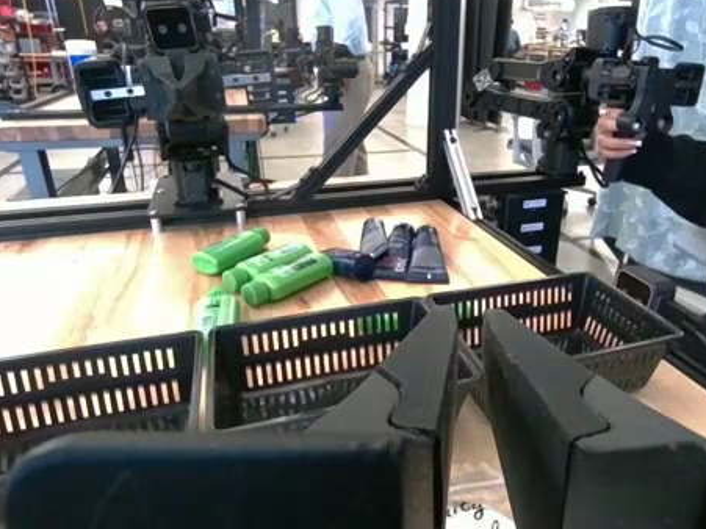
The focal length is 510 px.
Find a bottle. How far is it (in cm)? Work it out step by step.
Location: (277, 257)
Endpoints: (223, 285), (299, 244)
Size in pixels = √((299 - 223)² + (285 - 244)²) = 86 px
Physical size ≈ 10.7 cm
Depth = focal length · physical size / size in pixels = 510 · 10.7 / 86 = 63.5 cm
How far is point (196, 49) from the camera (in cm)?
52.9
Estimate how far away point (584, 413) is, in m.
0.063
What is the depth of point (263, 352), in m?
0.412
